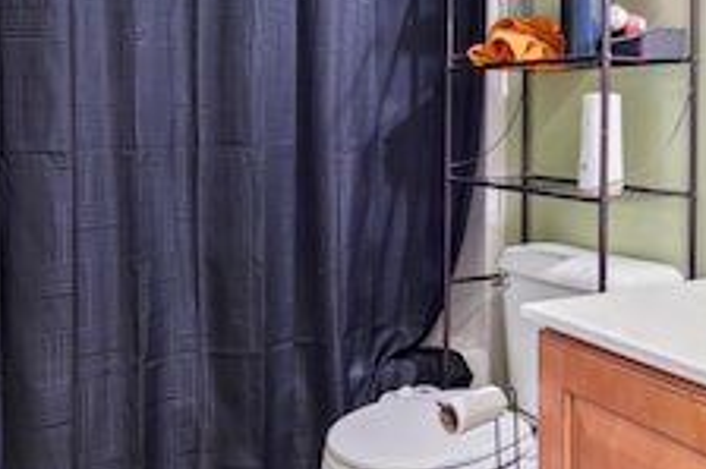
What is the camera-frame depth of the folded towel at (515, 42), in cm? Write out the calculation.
Edges: (467, 52), (563, 45)
True span across the view ~ 20.9 cm
Apparent span = sqrt((563 - 467)**2 + (52 - 45)**2) = 96 px
Focal length ~ 800 px
Distance from the camera = focal length * true span / apparent span = 800 * 20.9 / 96 = 174.2 cm
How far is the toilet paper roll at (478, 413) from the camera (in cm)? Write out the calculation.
Edges: (438, 419), (505, 393)
True span across the view ~ 11.9 cm
Apparent span = sqrt((505 - 438)**2 + (419 - 393)**2) = 72 px
Distance from the camera = focal length * true span / apparent span = 800 * 11.9 / 72 = 132.2 cm
